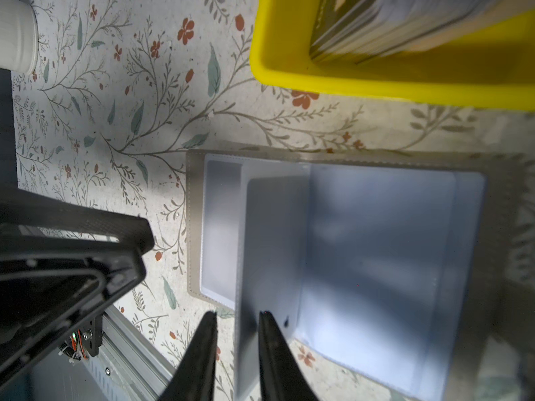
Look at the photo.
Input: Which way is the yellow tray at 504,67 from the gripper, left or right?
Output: Right
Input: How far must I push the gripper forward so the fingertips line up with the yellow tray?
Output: 2.8cm
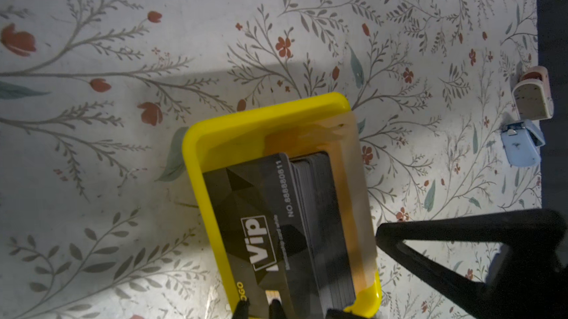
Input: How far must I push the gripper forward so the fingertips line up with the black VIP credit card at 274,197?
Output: 3.7cm
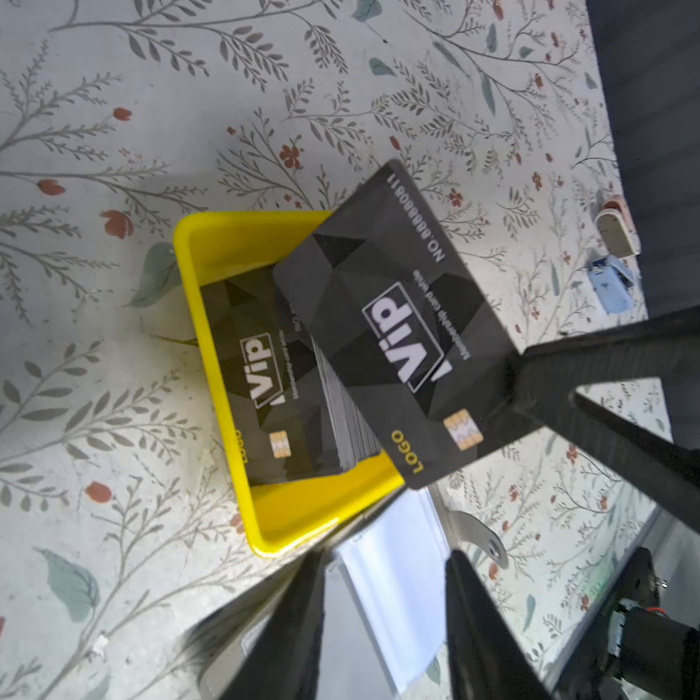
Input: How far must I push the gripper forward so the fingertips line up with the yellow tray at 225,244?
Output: 11.0cm
